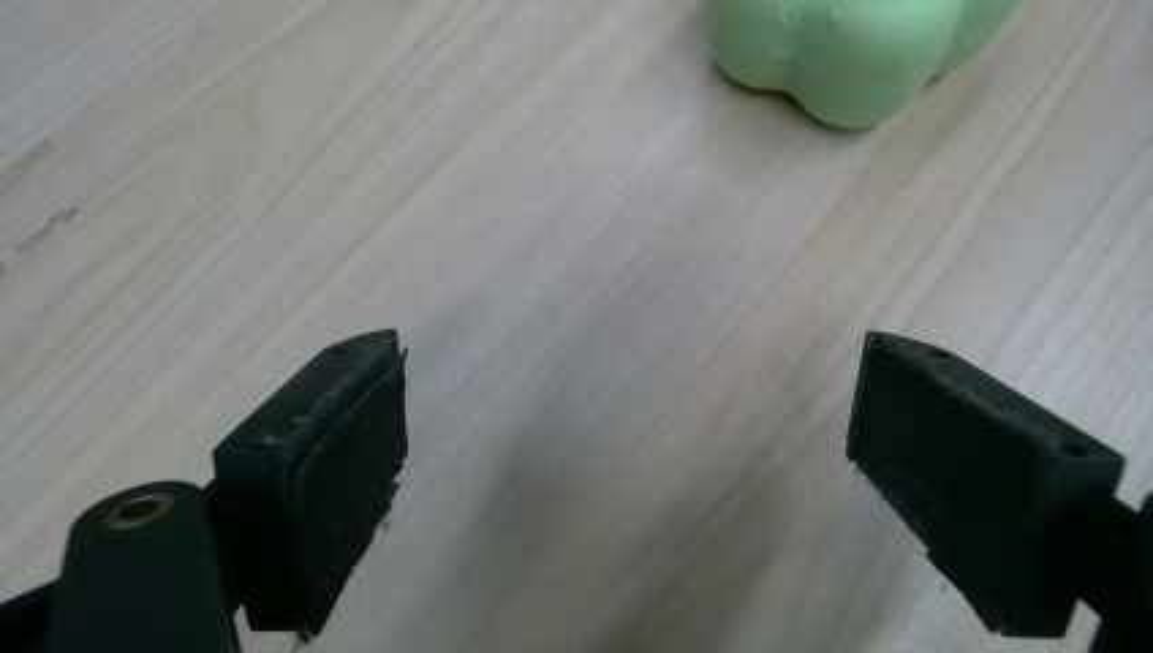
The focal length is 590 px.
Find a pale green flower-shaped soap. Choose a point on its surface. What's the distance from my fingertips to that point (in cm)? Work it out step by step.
Where the fingertips would meet: pixel (627, 366), depth ≈ 11.4 cm
Pale green flower-shaped soap: pixel (849, 55), depth ≈ 12.0 cm
Ahead = object depth - fingertip depth = 12.0 - 11.4 = 0.6 cm
Right of the fingertips ≈ 4.6 cm
Down from the fingertips ≈ -6.3 cm
Total distance = √(ahead² + right² + down²) = √(0.6² + 4.6² + (-6.3)²) = 7.8 cm
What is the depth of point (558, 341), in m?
0.14
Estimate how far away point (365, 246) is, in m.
0.15
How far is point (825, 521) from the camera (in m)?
0.12
